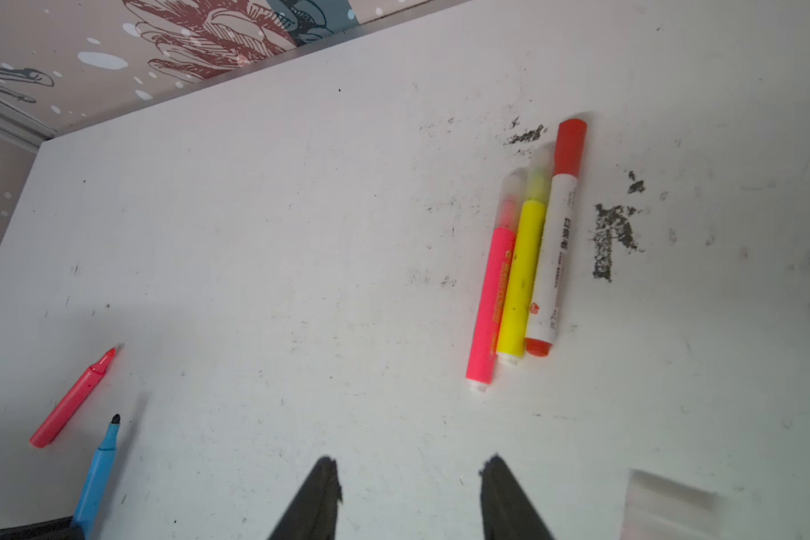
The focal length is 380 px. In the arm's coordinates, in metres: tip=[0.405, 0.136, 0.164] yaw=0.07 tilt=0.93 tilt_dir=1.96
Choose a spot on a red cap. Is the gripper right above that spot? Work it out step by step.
Red cap: at (572, 129)
Going straight down, the gripper lands at: (508, 446)
Offset right in the picture ~ 0.063 m
Offset up in the picture ~ 0.176 m
Picture right, in the arm's axes = (cos(yaw), sin(yaw)) = (cos(0.07), sin(0.07)) = (0.998, 0.070)
Picture up, in the arm's axes = (-sin(yaw), cos(yaw)) = (-0.070, 0.998)
Move = offset right * picture right + offset up * picture up = 0.063 * (0.998, 0.070) + 0.176 * (-0.070, 0.998) = (0.051, 0.180) m
Target = tip + move = (0.405, 0.136) + (0.051, 0.180) = (0.456, 0.316) m
Length of the move = sqrt(0.051**2 + 0.180**2) = 0.187 m
Lined up (within 0.02 m)? 0.187 >= 0.02, so no
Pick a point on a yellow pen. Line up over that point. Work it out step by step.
Yellow pen: at (530, 227)
Going straight down, the gripper lands at: (508, 446)
Offset right in the picture ~ 0.029 m
Offset up in the picture ~ 0.119 m
Picture right, in the arm's axes = (cos(yaw), sin(yaw)) = (cos(0.07), sin(0.07)) = (0.998, 0.070)
Picture up, in the arm's axes = (-sin(yaw), cos(yaw)) = (-0.070, 0.998)
Move = offset right * picture right + offset up * picture up = 0.029 * (0.998, 0.070) + 0.119 * (-0.070, 0.998) = (0.021, 0.121) m
Target = tip + move = (0.405, 0.136) + (0.021, 0.121) = (0.426, 0.257) m
Length of the move = sqrt(0.021**2 + 0.121**2) = 0.123 m
Lined up before moving (within 0.02 m)? 0.123 >= 0.02, so no
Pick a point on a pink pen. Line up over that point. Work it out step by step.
Pink pen: at (481, 360)
Going straight down, the gripper lands at: (508, 446)
Offset right in the picture ~ -0.009 m
Offset up in the picture ~ 0.045 m
Picture right, in the arm's axes = (cos(yaw), sin(yaw)) = (cos(0.07), sin(0.07)) = (0.998, 0.070)
Picture up, in the arm's axes = (-sin(yaw), cos(yaw)) = (-0.070, 0.998)
Move = offset right * picture right + offset up * picture up = -0.009 * (0.998, 0.070) + 0.045 * (-0.070, 0.998) = (-0.012, 0.044) m
Target = tip + move = (0.405, 0.136) + (-0.012, 0.044) = (0.393, 0.180) m
Length of the move = sqrt((-0.012)**2 + 0.044**2) = 0.046 m
Lined up before moving (within 0.02 m)? 0.046 >= 0.02, so no
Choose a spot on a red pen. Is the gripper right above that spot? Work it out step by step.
Red pen: at (93, 374)
Going straight down, the gripper lands at: (508, 446)
Offset right in the picture ~ -0.400 m
Offset up in the picture ~ 0.058 m
Picture right, in the arm's axes = (cos(yaw), sin(yaw)) = (cos(0.07), sin(0.07)) = (0.998, 0.070)
Picture up, in the arm's axes = (-sin(yaw), cos(yaw)) = (-0.070, 0.998)
Move = offset right * picture right + offset up * picture up = -0.400 * (0.998, 0.070) + 0.058 * (-0.070, 0.998) = (-0.403, 0.030) m
Target = tip + move = (0.405, 0.136) + (-0.403, 0.030) = (0.002, 0.166) m
Length of the move = sqrt((-0.403)**2 + 0.030**2) = 0.404 m
Lined up (within 0.02 m)? 0.404 >= 0.02, so no
